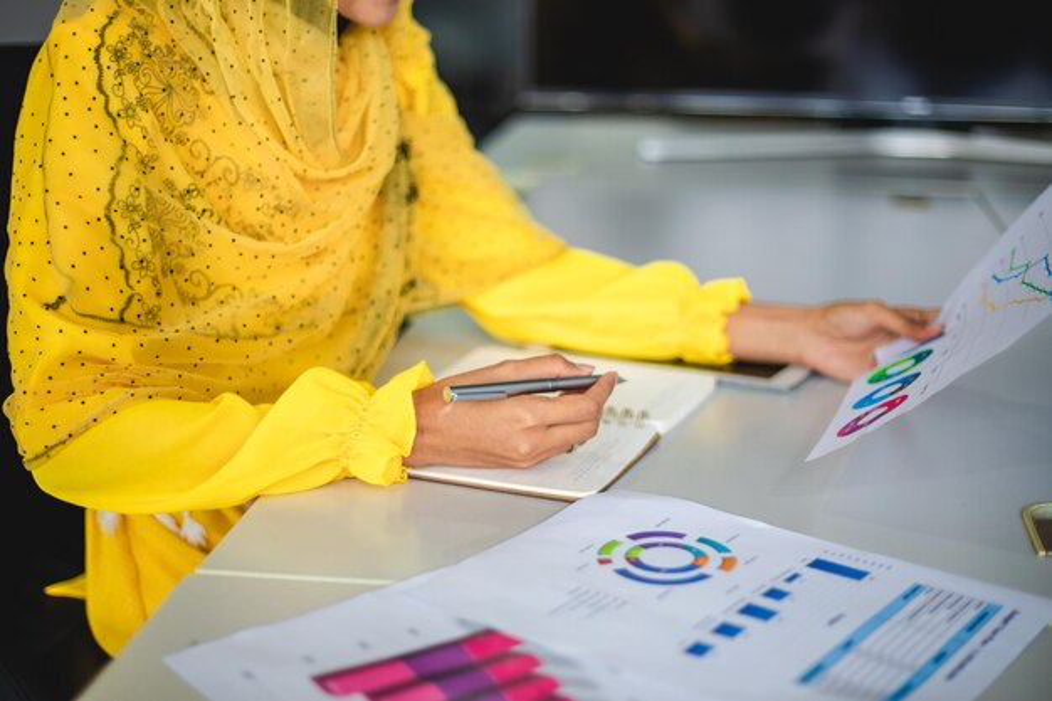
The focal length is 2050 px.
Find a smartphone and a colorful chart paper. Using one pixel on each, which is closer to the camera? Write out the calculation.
Smartphone: at (760, 375), depth ≈ 169.8 cm
Colorful chart paper: at (963, 335), depth ≈ 153.3 cm
Comparison: 153.3 < 169.8
Answer: colorful chart paper
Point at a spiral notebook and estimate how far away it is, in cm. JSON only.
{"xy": [614, 436], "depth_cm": 153.1}
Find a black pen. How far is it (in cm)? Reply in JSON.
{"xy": [520, 387], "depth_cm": 146.6}
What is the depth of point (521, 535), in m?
1.35
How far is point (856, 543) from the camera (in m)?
1.35
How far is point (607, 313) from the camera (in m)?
1.78
